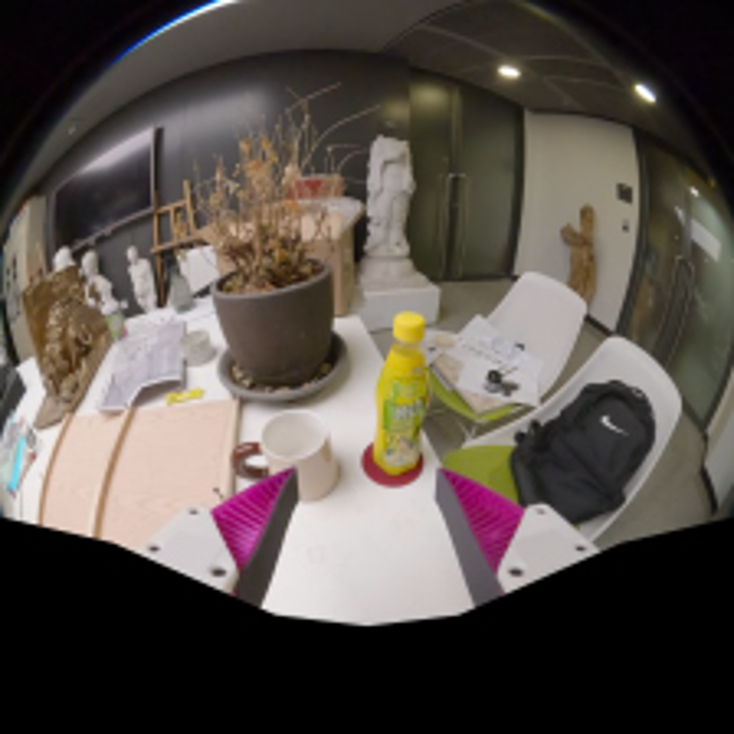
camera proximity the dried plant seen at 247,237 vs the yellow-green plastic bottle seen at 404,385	yellow-green plastic bottle
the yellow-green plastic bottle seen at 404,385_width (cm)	5
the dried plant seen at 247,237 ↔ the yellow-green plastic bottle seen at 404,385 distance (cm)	36
